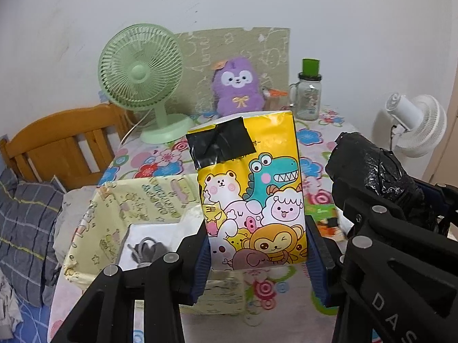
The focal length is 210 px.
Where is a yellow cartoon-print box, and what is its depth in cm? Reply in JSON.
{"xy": [252, 196], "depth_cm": 9.3}
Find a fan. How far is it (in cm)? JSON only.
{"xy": [140, 71], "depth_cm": 37.4}
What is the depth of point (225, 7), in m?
0.511
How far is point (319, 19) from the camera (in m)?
0.572
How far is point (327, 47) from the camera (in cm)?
63.7
